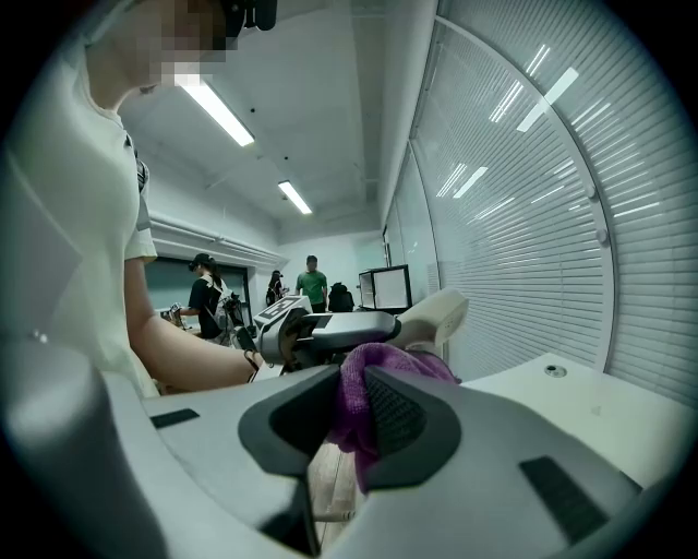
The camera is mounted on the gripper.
**How much more remote from the camera is the spot at pixel (254, 154) than the spot at pixel (206, 269)? Answer in a sentence.**
The range offset of the spot at pixel (254, 154) beyond the spot at pixel (206, 269) is 2.7 feet.

**how far away is the spot at pixel (339, 212) from the spot at pixel (389, 254)
Answer in a sentence.**
In the real scene, the spot at pixel (389, 254) and the spot at pixel (339, 212) are separated by 6.5 feet, point to point.

**does the spot at pixel (389, 254) sit closer to the lens than the spot at pixel (339, 212) does
(Y/N)**
Y

**Estimate, in the real 3D scene, the distance from the spot at pixel (325, 215) to the spot at pixel (254, 154). Answer in a sentence.**
The Euclidean distance from the spot at pixel (325, 215) to the spot at pixel (254, 154) measures 8.5 feet.

